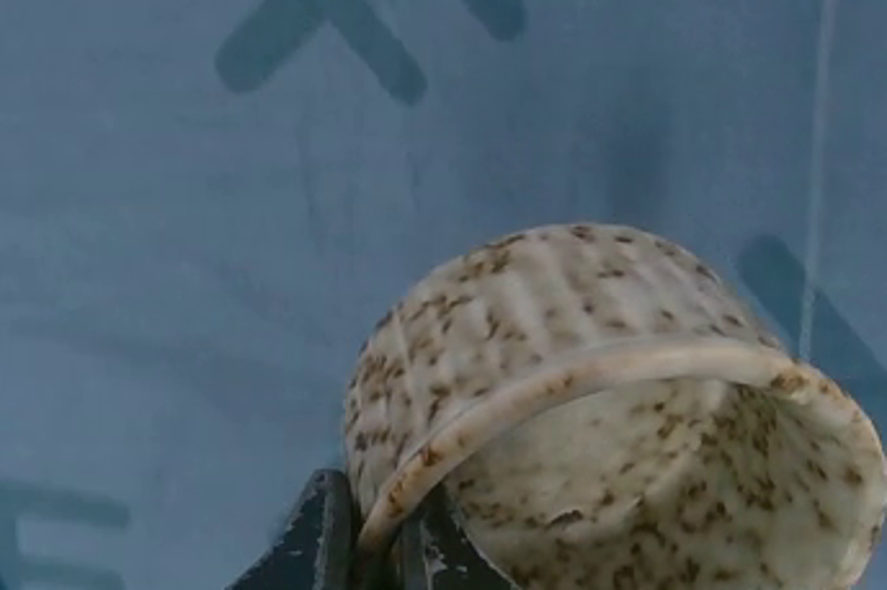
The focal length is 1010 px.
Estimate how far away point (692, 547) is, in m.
0.15
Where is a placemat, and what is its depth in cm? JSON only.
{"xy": [99, 106], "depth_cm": 21.5}
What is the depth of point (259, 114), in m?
0.21
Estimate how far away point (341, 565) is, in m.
0.11
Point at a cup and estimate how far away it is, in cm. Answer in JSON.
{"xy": [614, 454], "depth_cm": 15.9}
